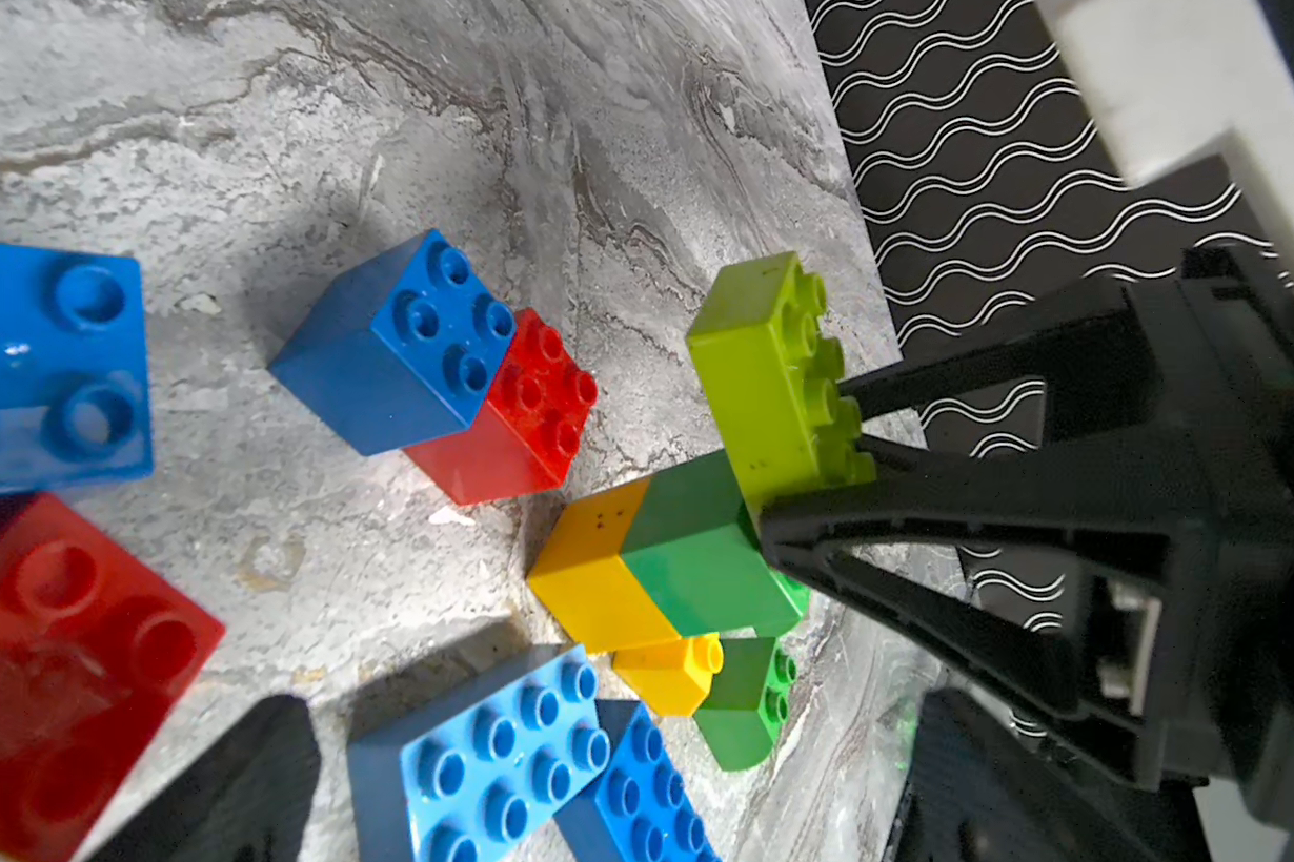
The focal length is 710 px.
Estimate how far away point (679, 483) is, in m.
0.20
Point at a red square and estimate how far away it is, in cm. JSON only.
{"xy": [516, 452], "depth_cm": 17.3}
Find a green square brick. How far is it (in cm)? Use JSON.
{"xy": [690, 544], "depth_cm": 17.9}
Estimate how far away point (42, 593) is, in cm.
9.0
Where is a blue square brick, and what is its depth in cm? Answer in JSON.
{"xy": [389, 360], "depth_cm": 14.6}
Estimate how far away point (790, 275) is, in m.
0.15
